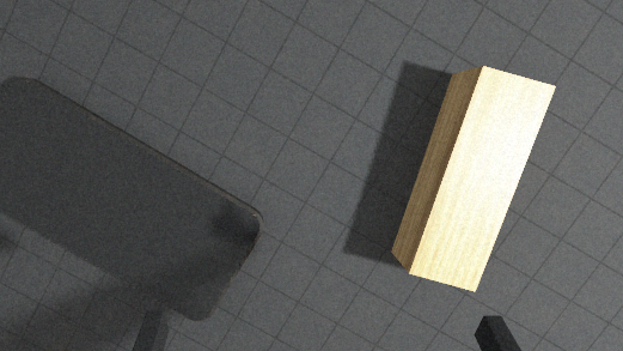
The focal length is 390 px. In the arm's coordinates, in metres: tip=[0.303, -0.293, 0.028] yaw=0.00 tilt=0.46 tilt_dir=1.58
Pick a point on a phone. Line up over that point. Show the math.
Phone: at (113, 199)
Going straight down, the gripper lands at: (305, 240)
Offset right in the picture ≈ -0.100 m
Offset up in the picture ≈ 0.023 m
Picture right, in the arm's axes = (cos(yaw), sin(yaw)) = (cos(0.00), sin(0.00)) = (1.000, 0.000)
Picture up, in the arm's axes = (-sin(yaw), cos(yaw)) = (0.000, 1.000)
Move = offset right × picture right + offset up × picture up = -0.100 × (1.000, 0.000) + 0.023 × (0.000, 1.000) = (-0.100, 0.023) m
Target = tip + move = (0.303, -0.293) + (-0.100, 0.023) = (0.203, -0.270) m
Distance to move = √((-0.100)² + 0.023²) = 0.103 m
Lined up before the move (within 0.02 m)? 0.103 ≥ 0.02, so no
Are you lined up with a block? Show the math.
Block: at (470, 174)
Going straight down, the gripper lands at: (305, 240)
Offset right in the picture ≈ 0.070 m
Offset up in the picture ≈ 0.040 m
Picture right, in the arm's axes = (cos(yaw), sin(yaw)) = (cos(0.00), sin(0.00)) = (1.000, 0.000)
Picture up, in the arm's axes = (-sin(yaw), cos(yaw)) = (0.000, 1.000)
Move = offset right × picture right + offset up × picture up = 0.070 × (1.000, 0.000) + 0.040 × (0.000, 1.000) = (0.070, 0.040) m
Target = tip + move = (0.303, -0.293) + (0.070, 0.040) = (0.373, -0.253) m
Distance to move = √(0.070² + 0.040²) = 0.081 m
Lined up (within 0.02 m)? 0.081 ≥ 0.02, so no
